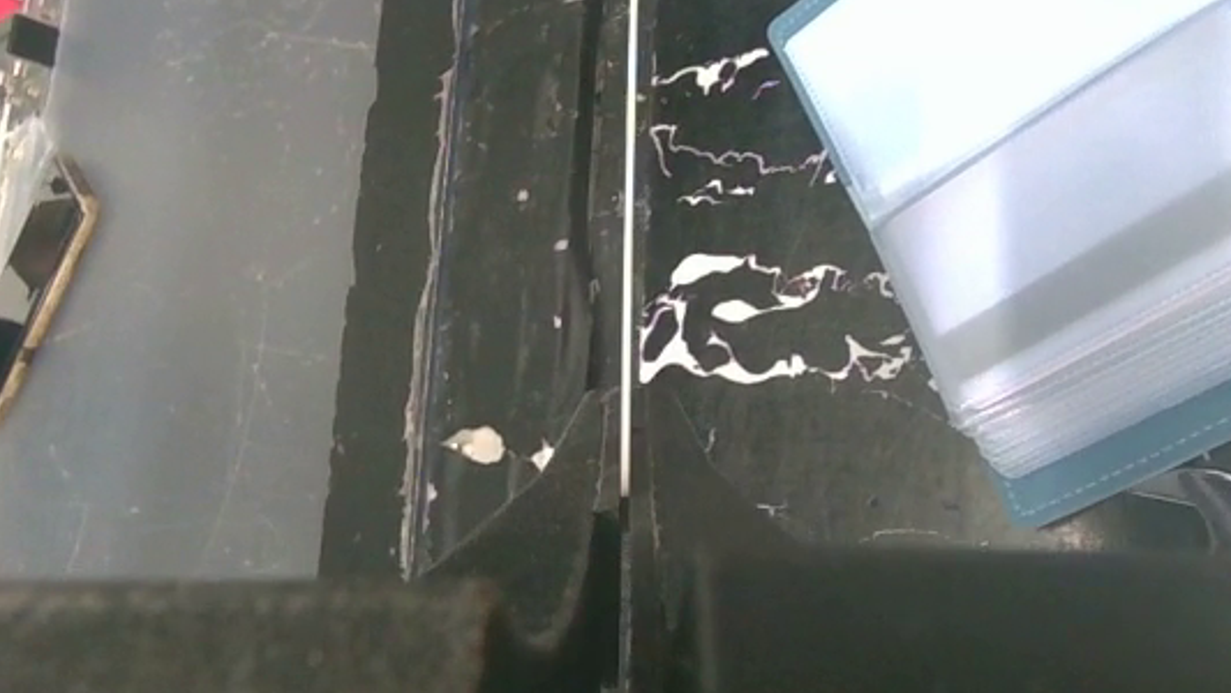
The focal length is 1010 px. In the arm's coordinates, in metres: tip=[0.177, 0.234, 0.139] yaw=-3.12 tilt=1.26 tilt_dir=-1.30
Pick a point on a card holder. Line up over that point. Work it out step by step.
Card holder: pixel (1176, 259)
Spot straight below the gripper: (940, 480)
Offset right in the picture ≈ 0.064 m
Offset up in the picture ≈ 0.038 m
Picture right, in the arm's axes = (cos(yaw), sin(yaw)) = (cos(-3.12), sin(-3.12)) = (-1.000, -0.022)
Picture up, in the arm's axes = (-sin(yaw), cos(yaw)) = (0.022, -1.000)
Move = offset right × picture right + offset up × picture up = 0.064 × (-1.000, -0.022) + 0.038 × (0.022, -1.000) = (-0.063, -0.039) m
Goal = tip + move = (0.177, 0.234) + (-0.063, -0.039) = (0.114, 0.195) m
Distance to move = √((-0.063)² + (-0.039)²) = 0.074 m
Lined up before the move (within 0.02 m)? 0.074 ≥ 0.02, so no
